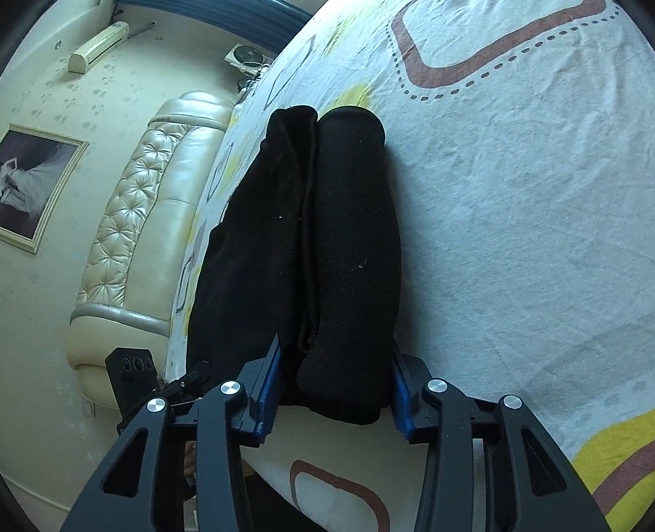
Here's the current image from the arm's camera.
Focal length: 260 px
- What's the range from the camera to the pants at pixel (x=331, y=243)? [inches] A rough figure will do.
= 4
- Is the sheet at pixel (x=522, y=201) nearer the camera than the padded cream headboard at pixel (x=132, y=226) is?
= Yep.
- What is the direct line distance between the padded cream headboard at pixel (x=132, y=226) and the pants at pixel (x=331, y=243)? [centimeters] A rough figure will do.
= 131
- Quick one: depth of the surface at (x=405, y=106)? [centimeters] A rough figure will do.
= 15
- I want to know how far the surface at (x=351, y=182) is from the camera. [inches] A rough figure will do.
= 4
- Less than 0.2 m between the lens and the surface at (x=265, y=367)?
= Yep.
